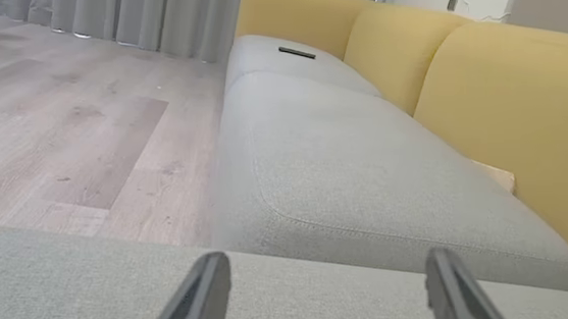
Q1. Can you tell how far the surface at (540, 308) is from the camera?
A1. Maybe 0.470 metres.

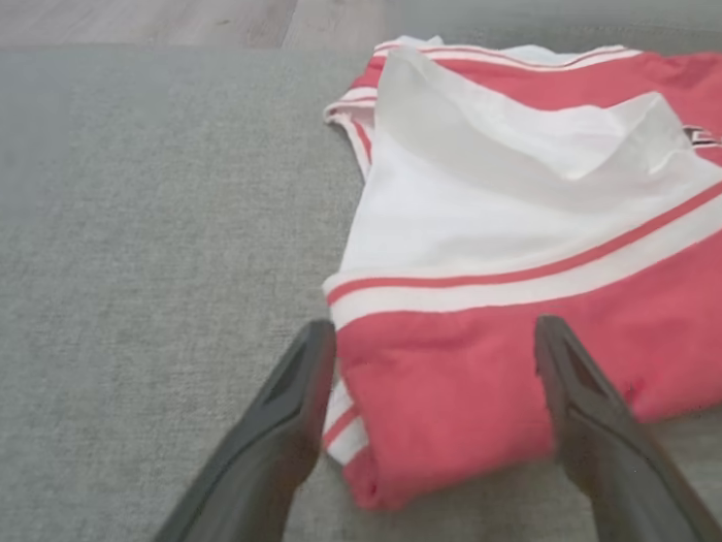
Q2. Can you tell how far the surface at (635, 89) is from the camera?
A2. Maybe 0.243 metres.

